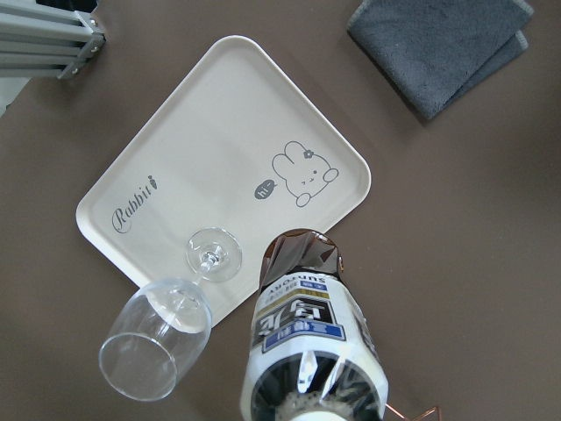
The spot at pixel (303, 168) and the spot at pixel (121, 306): which of them is farther from the lens?
Answer: spot at pixel (121, 306)
what depth is the spot at pixel (446, 138) at
Measure in m. Number only.
Answer: 0.414
The spot at pixel (397, 396) is how far from the camera? Measure in m. Number only.
Answer: 0.520
Camera distance of the spot at pixel (374, 47)? Measure in m. Number only.
Answer: 0.387
Camera-to-spot at pixel (545, 39) range? Measure in m. Number only.
Answer: 0.374
How far is the spot at pixel (467, 50) from where the picture was taken? Measure in m. Number only.
Answer: 0.381
Distance, the spot at pixel (374, 47) to the spot at pixel (467, 50)? Measure in m. Number only.
Answer: 0.087
